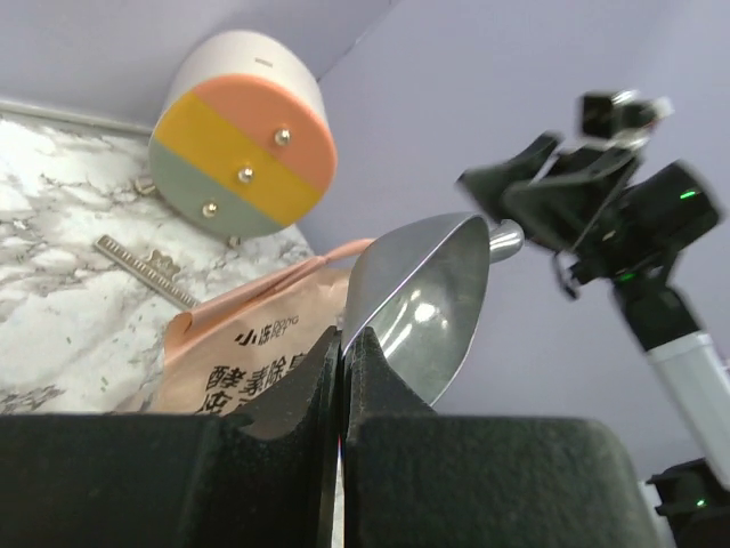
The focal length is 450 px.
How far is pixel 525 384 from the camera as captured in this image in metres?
0.835

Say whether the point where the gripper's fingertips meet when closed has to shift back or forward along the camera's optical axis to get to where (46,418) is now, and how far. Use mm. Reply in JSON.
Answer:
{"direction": "back", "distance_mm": 116}

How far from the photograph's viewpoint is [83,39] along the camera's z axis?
0.528m

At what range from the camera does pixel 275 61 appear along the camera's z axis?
1.943 ft

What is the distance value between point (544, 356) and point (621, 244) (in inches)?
17.00

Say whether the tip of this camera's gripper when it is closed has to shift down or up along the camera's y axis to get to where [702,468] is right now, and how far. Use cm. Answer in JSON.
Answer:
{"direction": "down", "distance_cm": 19.5}

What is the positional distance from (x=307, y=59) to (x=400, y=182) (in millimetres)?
281

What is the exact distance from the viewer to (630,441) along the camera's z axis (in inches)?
30.76

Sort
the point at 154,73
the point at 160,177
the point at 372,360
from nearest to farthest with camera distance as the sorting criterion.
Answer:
the point at 372,360, the point at 160,177, the point at 154,73

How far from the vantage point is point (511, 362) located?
838mm

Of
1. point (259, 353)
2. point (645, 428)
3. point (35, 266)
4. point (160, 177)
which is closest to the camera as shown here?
point (259, 353)

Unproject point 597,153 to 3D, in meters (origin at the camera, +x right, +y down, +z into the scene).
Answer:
(0.198, -0.110, 0.386)

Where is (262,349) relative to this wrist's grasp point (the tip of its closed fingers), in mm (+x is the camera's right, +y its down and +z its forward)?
(-63, 28, 148)

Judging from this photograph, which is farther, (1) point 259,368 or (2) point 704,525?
(2) point 704,525

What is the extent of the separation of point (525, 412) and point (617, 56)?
2.064ft

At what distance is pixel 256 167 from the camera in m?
0.597

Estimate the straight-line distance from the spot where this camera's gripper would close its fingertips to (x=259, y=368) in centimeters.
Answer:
17.2

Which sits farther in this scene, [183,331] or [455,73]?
[455,73]

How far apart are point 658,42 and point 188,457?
2.877ft

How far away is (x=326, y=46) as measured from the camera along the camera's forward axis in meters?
0.811

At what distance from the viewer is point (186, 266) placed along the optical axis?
2.008 feet

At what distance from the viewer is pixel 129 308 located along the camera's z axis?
0.504m

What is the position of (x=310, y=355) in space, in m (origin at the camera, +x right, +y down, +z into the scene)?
(-0.015, 0.019, 0.112)

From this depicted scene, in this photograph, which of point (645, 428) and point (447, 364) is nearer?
point (447, 364)

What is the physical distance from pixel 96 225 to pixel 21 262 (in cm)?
10.7

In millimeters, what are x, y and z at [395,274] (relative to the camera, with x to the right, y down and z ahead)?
(9, -2, 155)
